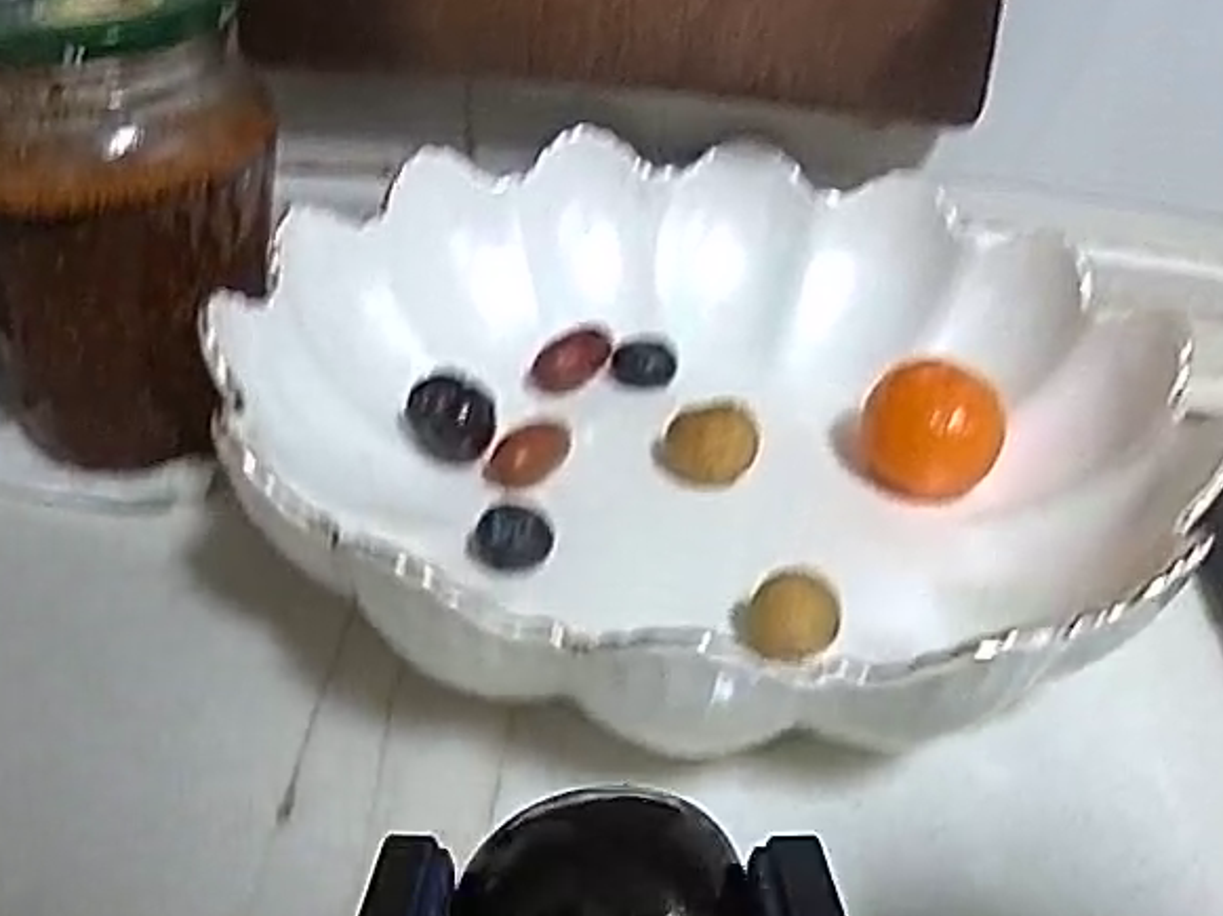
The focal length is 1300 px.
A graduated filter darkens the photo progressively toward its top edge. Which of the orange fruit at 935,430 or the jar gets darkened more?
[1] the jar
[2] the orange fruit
1
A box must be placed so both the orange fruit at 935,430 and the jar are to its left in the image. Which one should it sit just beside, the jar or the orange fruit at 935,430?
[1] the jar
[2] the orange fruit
2
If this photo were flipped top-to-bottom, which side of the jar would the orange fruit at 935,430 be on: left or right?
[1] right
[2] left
1
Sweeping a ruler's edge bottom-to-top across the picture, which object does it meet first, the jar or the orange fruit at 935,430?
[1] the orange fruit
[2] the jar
1
